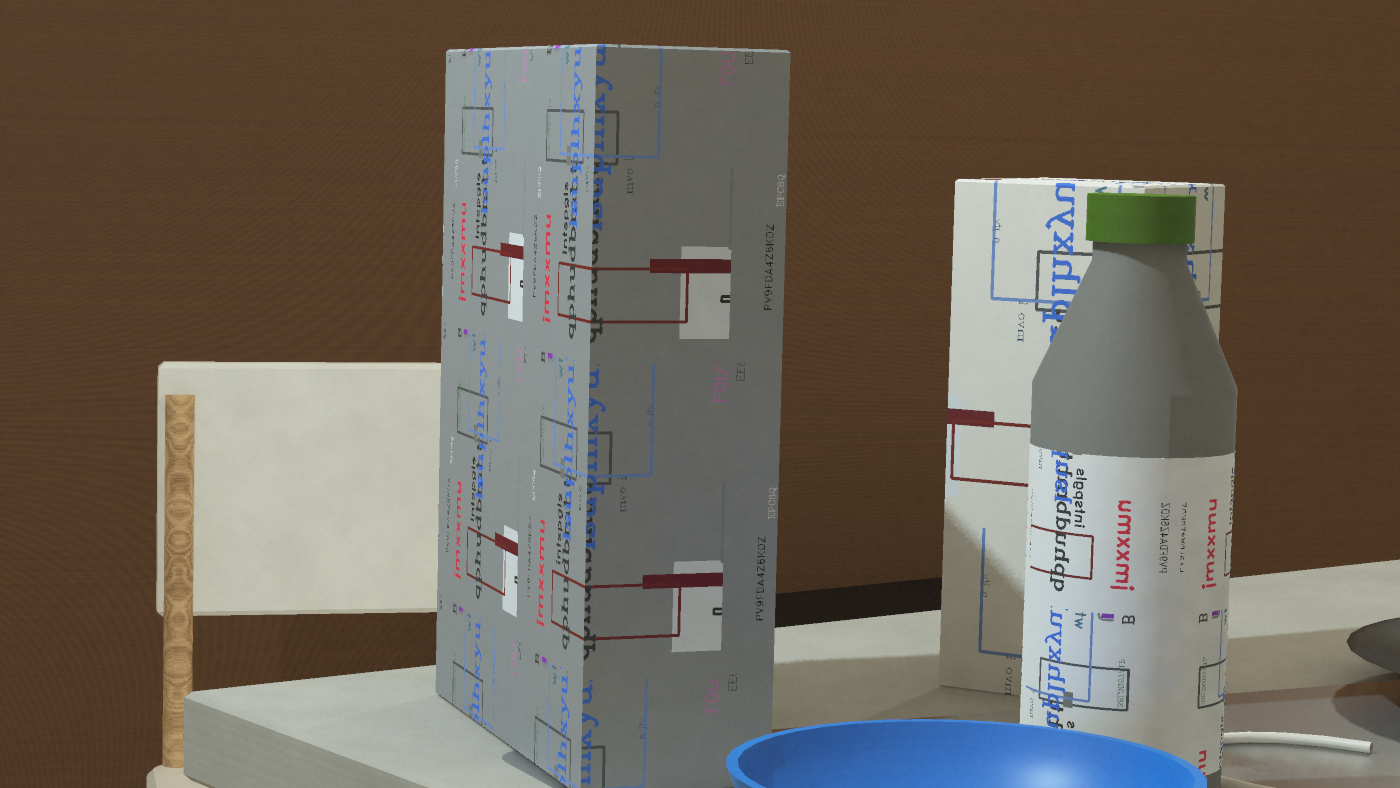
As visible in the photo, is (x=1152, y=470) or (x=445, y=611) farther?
(x=445, y=611)

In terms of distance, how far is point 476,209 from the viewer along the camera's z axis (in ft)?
3.04

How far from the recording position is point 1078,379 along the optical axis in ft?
2.64

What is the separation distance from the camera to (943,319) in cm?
373.1

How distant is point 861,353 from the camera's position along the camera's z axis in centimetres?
371.1

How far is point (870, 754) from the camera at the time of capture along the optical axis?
0.80m

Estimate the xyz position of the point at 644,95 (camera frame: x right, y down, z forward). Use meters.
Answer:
(-0.015, -0.083, 0.821)

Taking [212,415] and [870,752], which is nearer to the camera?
[870,752]

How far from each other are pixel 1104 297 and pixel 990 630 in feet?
0.72

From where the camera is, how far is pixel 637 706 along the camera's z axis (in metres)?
0.84

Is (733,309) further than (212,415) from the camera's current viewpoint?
No

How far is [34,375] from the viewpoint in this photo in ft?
11.42

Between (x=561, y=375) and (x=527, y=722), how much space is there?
0.11 meters

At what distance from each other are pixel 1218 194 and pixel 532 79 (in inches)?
10.77

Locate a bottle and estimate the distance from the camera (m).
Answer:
(1132,496), 0.801 m

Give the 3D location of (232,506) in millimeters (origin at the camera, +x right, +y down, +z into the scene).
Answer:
(-450, 108, 2848)

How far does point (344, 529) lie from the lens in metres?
2.88

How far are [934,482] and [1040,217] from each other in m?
2.78
